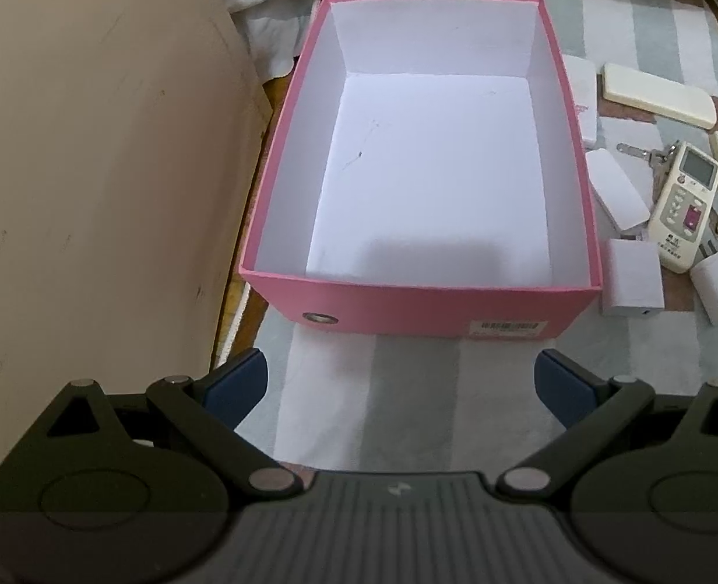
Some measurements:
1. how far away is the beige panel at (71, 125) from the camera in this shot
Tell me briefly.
Approximately 17.7 cm.
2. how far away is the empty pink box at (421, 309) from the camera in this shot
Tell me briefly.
Approximately 26.0 cm.
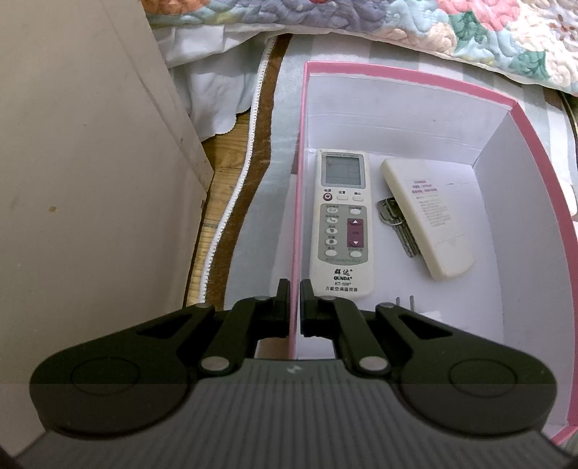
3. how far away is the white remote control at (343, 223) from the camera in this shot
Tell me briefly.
Approximately 22.0 cm.
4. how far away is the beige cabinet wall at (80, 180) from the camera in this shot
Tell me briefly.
Approximately 9.7 cm.
